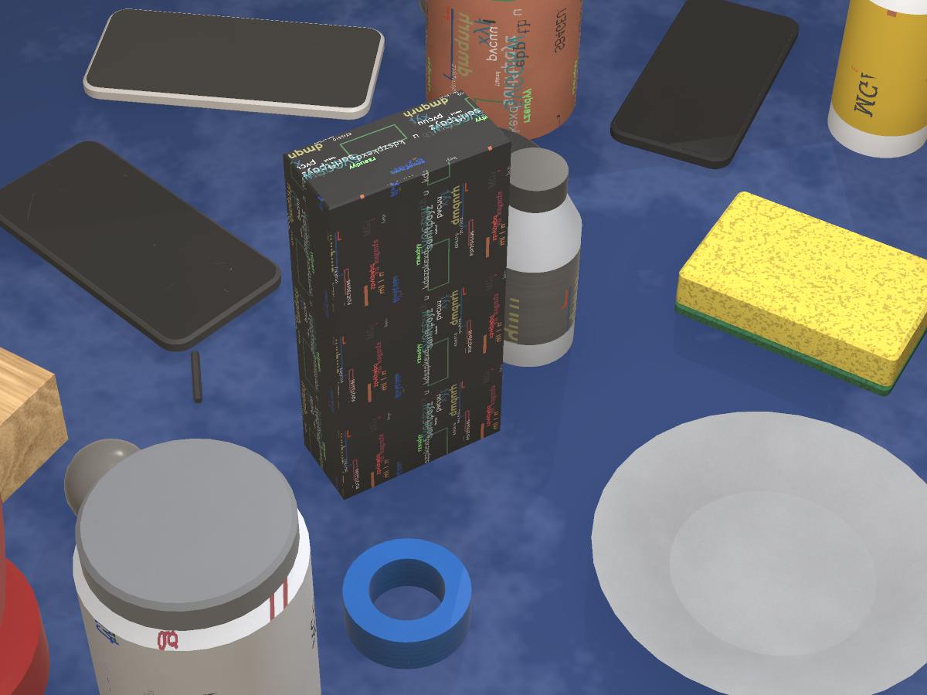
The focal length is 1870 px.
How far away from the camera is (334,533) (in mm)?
823

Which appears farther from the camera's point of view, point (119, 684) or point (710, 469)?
point (710, 469)

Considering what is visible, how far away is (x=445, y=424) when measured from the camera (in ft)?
2.75

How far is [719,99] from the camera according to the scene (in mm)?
1028

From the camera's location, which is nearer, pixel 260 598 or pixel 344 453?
pixel 260 598

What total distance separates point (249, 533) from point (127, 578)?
1.74 inches

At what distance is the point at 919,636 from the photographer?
768 millimetres

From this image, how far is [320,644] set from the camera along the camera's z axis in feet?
2.56

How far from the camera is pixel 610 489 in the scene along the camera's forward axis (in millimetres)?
817

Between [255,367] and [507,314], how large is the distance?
0.12 m

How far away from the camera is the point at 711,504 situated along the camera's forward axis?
0.83 m

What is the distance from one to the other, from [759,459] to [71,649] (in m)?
0.31

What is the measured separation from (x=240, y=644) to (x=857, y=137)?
0.51 meters

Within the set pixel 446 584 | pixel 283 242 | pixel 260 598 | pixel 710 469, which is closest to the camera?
pixel 260 598

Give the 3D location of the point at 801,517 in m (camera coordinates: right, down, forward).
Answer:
(0.150, 0.075, 0.827)

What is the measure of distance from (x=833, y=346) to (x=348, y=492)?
0.24 meters

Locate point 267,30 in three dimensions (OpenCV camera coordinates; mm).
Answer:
(-112, -181, 1067)

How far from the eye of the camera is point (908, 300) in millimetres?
890

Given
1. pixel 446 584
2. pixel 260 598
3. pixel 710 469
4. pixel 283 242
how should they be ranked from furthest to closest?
pixel 283 242 > pixel 710 469 > pixel 446 584 > pixel 260 598

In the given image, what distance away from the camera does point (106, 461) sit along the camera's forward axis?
2.619 feet

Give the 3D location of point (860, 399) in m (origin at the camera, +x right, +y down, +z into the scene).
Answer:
(0.188, 0.025, 0.883)

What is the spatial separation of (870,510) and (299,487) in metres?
0.25

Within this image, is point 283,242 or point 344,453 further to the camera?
point 283,242
